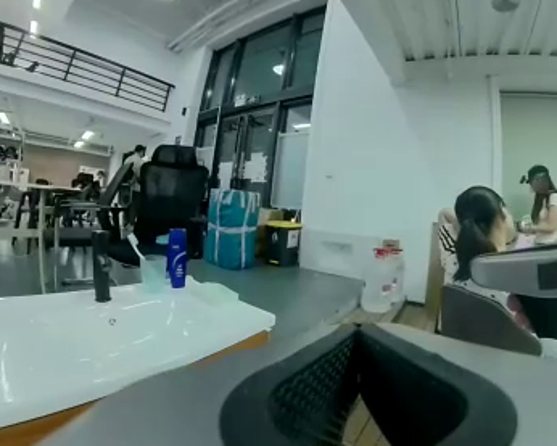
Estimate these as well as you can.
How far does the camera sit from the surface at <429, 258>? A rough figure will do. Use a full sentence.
The distance from the camera to the surface at <429, 258> is 2.2 m.
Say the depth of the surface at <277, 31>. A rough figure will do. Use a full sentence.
The surface at <277, 31> appears at a camera distance of 4.1 m.
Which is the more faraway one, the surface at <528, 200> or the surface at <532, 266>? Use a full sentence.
Of the surface at <528, 200> and the surface at <532, 266>, the camera is farther from the surface at <528, 200>.
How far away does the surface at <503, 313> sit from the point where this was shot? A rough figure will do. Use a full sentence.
Relative to the camera, the surface at <503, 313> sits at a depth of 0.5 m.
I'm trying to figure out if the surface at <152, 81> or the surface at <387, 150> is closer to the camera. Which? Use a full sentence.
Between the surface at <152, 81> and the surface at <387, 150>, the one more in the foreground is the surface at <387, 150>.
